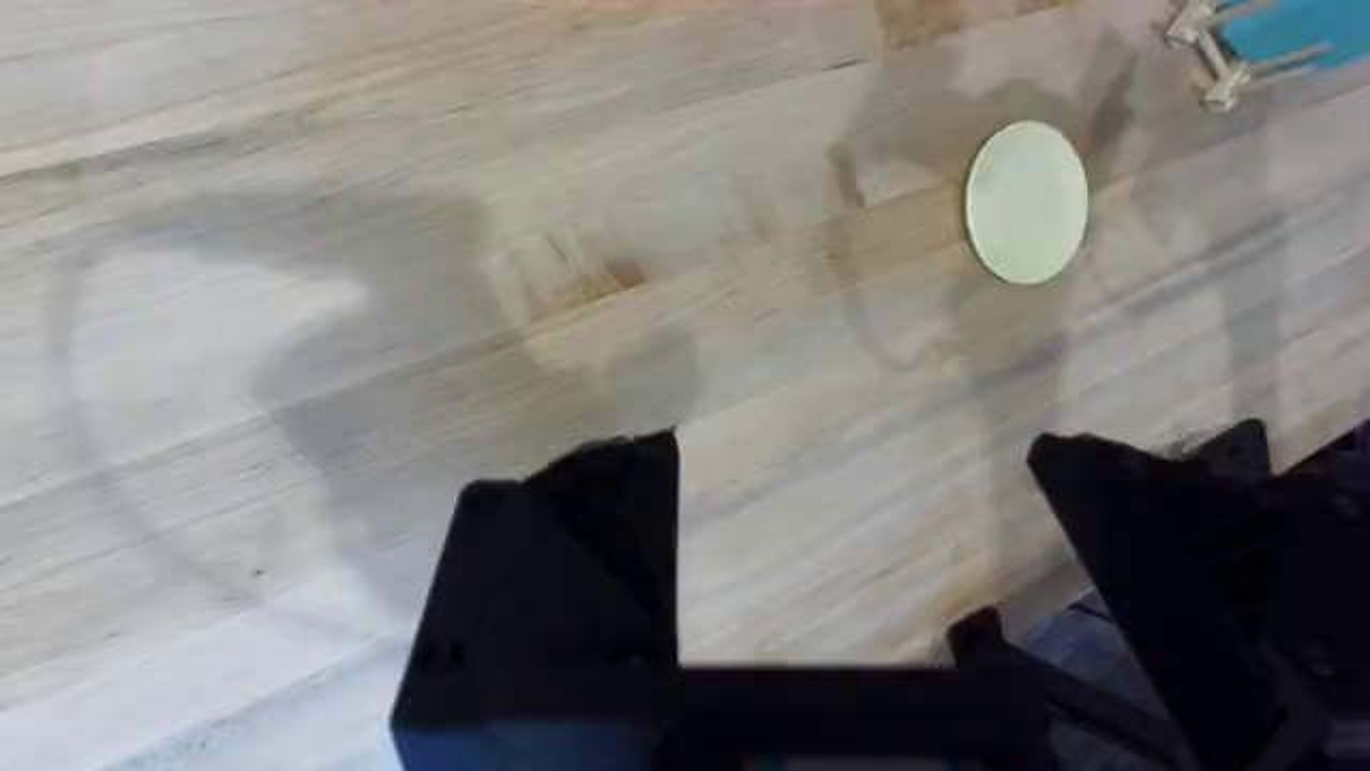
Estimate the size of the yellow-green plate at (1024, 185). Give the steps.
True size ≈ 11.4 cm
Opposite edges: (1027, 123), (1027, 283)
Size in pixels = 283 - 123 = 160 px
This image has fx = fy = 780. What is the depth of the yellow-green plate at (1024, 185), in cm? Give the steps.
Distance = focal length · true size / size in pixels = 780 · 11.4 / 160 = 55.6 cm
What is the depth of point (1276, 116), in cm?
66.6
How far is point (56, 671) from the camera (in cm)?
37.2
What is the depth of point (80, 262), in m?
0.36
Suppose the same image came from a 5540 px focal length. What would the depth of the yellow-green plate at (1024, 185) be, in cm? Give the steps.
Distance = focal length · true size / size in pixels = 5540 · 11.4 / 160 = 394.7 cm
